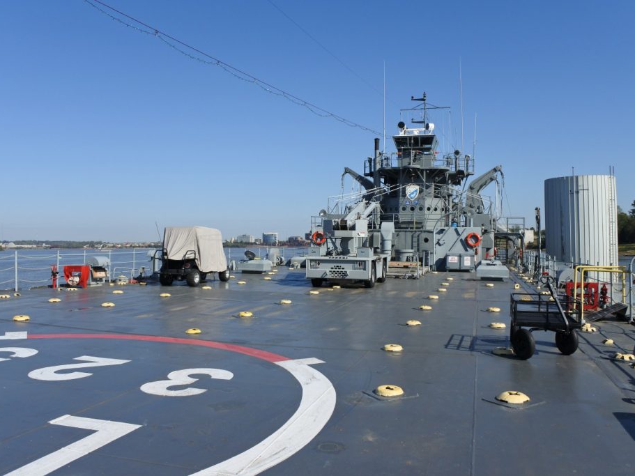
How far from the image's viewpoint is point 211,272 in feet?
62.2

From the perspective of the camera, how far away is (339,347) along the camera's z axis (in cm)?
779

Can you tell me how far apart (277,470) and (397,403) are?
1.82 meters

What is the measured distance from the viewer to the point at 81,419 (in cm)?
452

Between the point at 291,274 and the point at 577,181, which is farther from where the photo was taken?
the point at 291,274

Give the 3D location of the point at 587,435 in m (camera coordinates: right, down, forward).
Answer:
(2.34, 1.71, 4.17)

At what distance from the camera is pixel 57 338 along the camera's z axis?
8.30 metres

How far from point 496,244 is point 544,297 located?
2989 centimetres

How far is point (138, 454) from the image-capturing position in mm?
3792

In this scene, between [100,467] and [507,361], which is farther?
[507,361]

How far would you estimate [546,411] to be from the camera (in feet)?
15.7

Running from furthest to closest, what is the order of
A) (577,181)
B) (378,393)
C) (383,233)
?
(383,233), (577,181), (378,393)

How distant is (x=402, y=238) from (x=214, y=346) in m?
22.8

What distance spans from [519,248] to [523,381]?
32.1 metres

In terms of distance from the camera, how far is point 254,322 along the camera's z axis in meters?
10.2

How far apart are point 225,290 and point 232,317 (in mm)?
6077

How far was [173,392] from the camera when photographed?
5366 mm

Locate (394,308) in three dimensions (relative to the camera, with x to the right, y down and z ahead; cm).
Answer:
(199, 181, 1248)

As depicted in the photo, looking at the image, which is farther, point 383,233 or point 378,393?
point 383,233

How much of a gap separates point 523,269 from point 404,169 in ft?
33.0

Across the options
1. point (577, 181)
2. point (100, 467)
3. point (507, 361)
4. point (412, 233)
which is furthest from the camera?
point (412, 233)

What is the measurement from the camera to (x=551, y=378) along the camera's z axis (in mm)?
5952

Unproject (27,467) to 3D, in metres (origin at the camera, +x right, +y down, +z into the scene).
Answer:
(-2.08, 1.65, 3.54)
